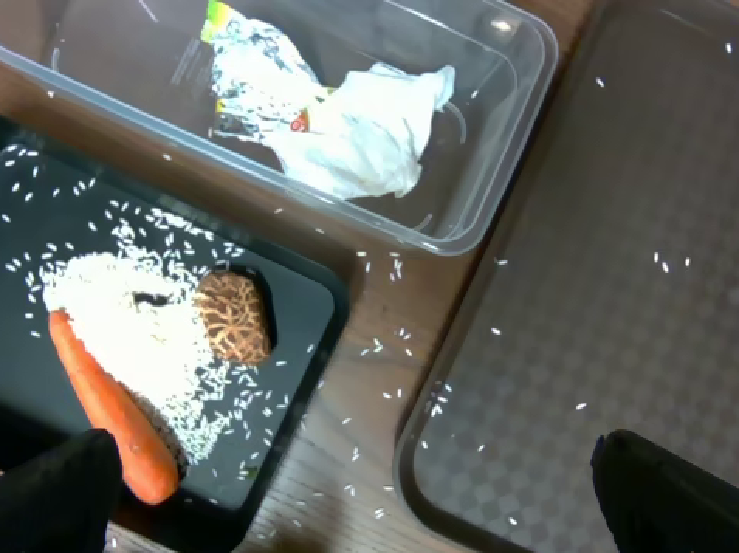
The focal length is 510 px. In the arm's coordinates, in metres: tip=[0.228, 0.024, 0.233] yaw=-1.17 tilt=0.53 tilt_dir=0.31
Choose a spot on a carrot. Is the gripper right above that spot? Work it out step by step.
Carrot: at (115, 415)
Going straight down, the gripper lands at: (340, 355)
Gap right in the picture ≈ -0.140 m
Gap up in the picture ≈ -0.037 m
Picture right, in the arm's axes = (cos(yaw), sin(yaw)) = (cos(-1.17), sin(-1.17)) = (0.390, -0.921)
Picture up, in the arm's axes = (-sin(yaw), cos(yaw)) = (0.921, 0.390)
Move = gap right × picture right + gap up × picture up = -0.140 × (0.390, -0.921) + (-0.037) × (0.921, 0.390) = (-0.089, 0.115) m
Target = tip + move = (0.228, 0.024) + (-0.089, 0.115) = (0.139, 0.139) m
Length of the move = √((-0.089)² + 0.115²) = 0.145 m
Lined up (within 0.02 m)? 0.145 ≥ 0.02, so no
